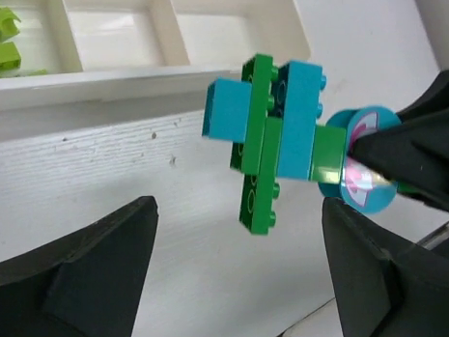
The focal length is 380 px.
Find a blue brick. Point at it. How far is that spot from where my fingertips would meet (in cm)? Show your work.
Where the fingertips would meet: at (244, 205), depth: about 14.9 cm
Blue brick: at (228, 100), depth: about 19.1 cm
Forward = object depth - fingertip depth = 19.1 - 14.9 = 4.2 cm
Right of the fingertips: about -1.0 cm
Down from the fingertips: about -4.8 cm
Distance = sqrt(forward^2 + right^2 + down^2) = sqrt(4.2^2 + (-1.0)^2 + (-4.8)^2) = 6.5 cm
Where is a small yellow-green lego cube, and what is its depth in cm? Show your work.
Position in the image: (4, 56)
Opposite edges: (3, 44), (7, 69)
Size in pixels = sqrt((7 - 3)^2 + (69 - 44)^2) = 25 px
True size: about 1.7 cm
Depth = focal length * true size / size in pixels = 380 * 1.7 / 25 = 25.8 cm
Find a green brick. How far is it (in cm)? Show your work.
Position in the image: (328, 153)
Opposite edges: (325, 183), (332, 126)
Size in pixels = sqrt((332 - 325)^2 + (183 - 126)^2) = 57 px
True size: about 3.1 cm
Depth = focal length * true size / size in pixels = 380 * 3.1 / 57 = 20.7 cm
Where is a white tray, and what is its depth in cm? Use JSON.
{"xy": [126, 27], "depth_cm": 32.8}
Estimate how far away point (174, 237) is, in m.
0.32
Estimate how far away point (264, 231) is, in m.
0.20
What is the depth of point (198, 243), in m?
0.33
